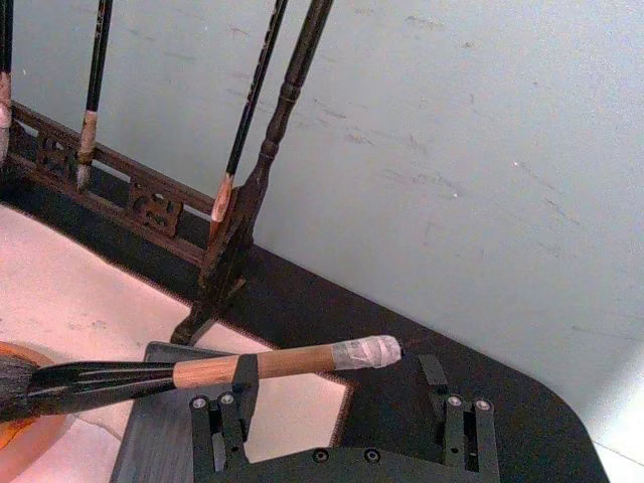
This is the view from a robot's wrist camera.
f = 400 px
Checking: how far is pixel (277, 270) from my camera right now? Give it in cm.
Approximately 45.5 centimetres.

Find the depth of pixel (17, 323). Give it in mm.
276 millimetres, roughly.

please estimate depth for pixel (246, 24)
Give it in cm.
About 40.8 centimetres.

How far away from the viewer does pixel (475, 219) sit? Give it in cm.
41.6 centimetres from the camera.

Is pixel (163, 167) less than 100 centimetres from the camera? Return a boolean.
True

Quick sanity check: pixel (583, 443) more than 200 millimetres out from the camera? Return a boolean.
True

